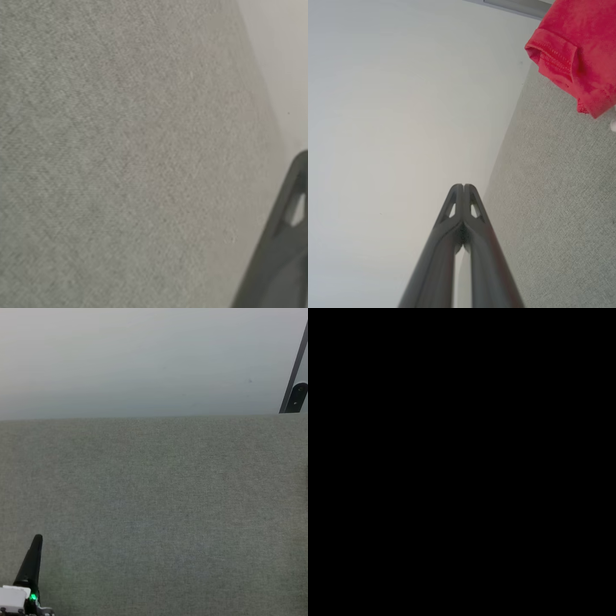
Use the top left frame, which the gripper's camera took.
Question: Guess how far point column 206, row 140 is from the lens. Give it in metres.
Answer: 0.30 metres

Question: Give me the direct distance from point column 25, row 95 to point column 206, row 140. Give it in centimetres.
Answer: 14 centimetres

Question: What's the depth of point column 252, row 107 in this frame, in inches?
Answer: 15 inches

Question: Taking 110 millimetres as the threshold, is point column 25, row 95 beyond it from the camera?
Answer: yes

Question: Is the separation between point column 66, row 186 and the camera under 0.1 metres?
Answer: no

